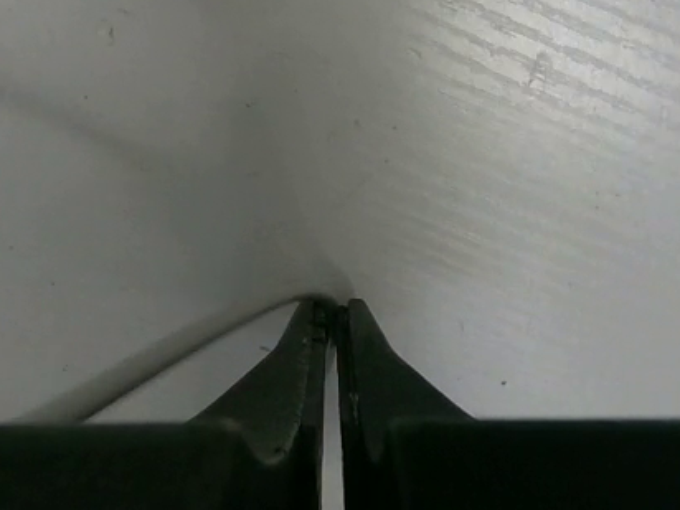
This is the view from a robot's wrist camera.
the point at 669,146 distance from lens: 13.5 cm
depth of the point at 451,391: 16.1 cm
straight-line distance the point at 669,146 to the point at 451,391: 7.5 cm
